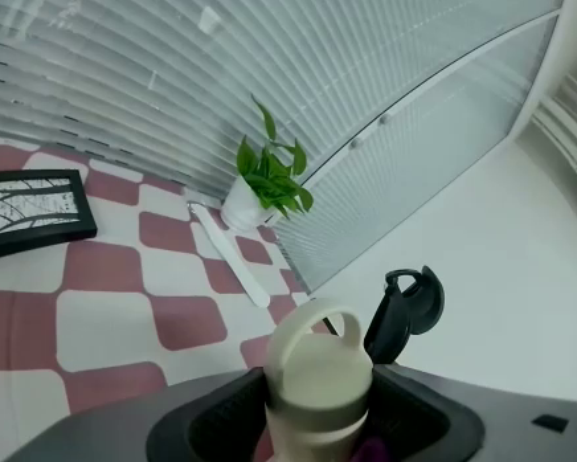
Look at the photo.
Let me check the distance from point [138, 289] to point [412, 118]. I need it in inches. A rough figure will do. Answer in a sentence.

The straight-line distance between point [138, 289] and point [412, 118] is 32 inches.

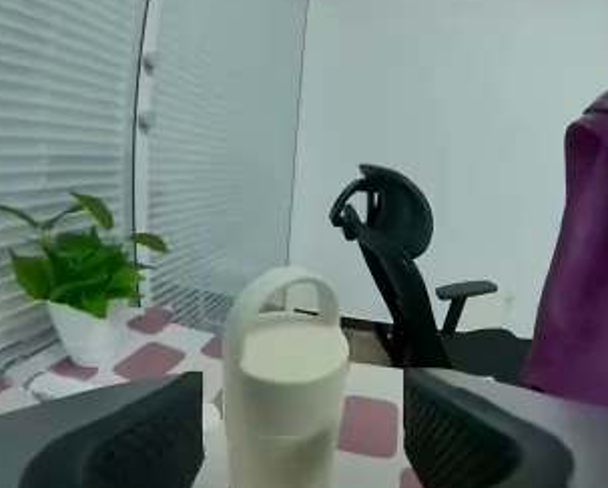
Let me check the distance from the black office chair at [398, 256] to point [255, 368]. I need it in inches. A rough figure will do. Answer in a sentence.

The straight-line distance between the black office chair at [398, 256] and point [255, 368] is 16 inches.

